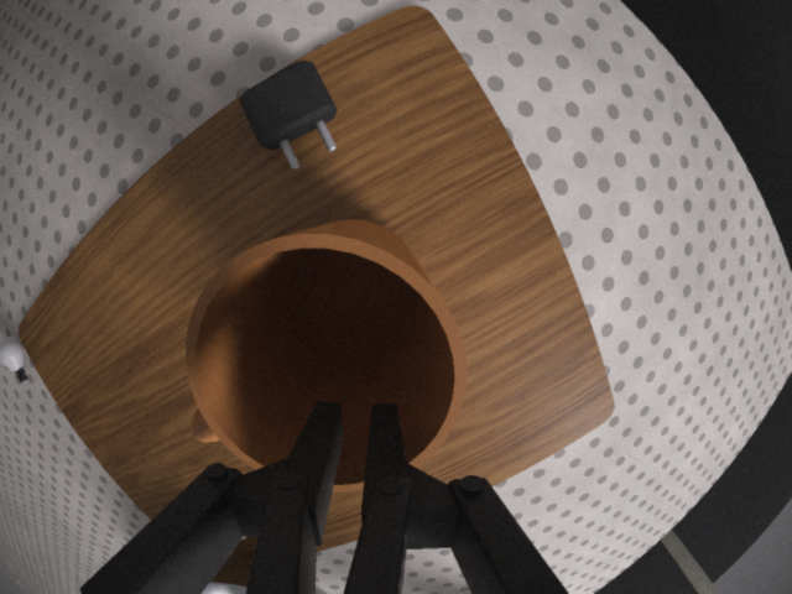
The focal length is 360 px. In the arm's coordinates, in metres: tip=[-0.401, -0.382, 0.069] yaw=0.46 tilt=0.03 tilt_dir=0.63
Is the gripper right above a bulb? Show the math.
Bulb: at (12, 357)
Going straight down, the gripper lands at: (369, 321)
Gap right in the picture ~ -0.290 m
Gap up in the picture ~ -0.033 m
Picture right, in the arm's axes = (cos(yaw), sin(yaw)) = (cos(0.46), sin(0.46)) = (0.896, 0.444)
Picture up, in the arm's axes = (-sin(yaw), cos(yaw)) = (-0.444, 0.896)
Move = gap right * picture right + gap up * picture up = -0.290 * (0.896, 0.444) + (-0.033) * (-0.444, 0.896) = (-0.245, -0.158) m
New position = tip + move = (-0.401, -0.382) + (-0.245, -0.158) = (-0.646, -0.540) m
Length of the move = sqrt((-0.245)**2 + (-0.158)**2) = 0.292 m
Lined up (within 0.02 m)? 0.292 >= 0.02, so no
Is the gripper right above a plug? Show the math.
Plug: at (290, 109)
Going straight down, the gripper lands at: (369, 321)
Gap right in the picture ~ -0.035 m
Gap up in the picture ~ 0.102 m
Picture right, in the arm's axes = (cos(yaw), sin(yaw)) = (cos(0.46), sin(0.46)) = (0.896, 0.444)
Picture up, in the arm's axes = (-sin(yaw), cos(yaw)) = (-0.444, 0.896)
Move = gap right * picture right + gap up * picture up = -0.035 * (0.896, 0.444) + 0.102 * (-0.444, 0.896) = (-0.077, 0.076) m
New position = tip + move = (-0.401, -0.382) + (-0.077, 0.076) = (-0.478, -0.306) m
Length of the move = sqrt((-0.077)**2 + 0.076**2) = 0.108 m
Lined up (within 0.02 m)? 0.108 >= 0.02, so no
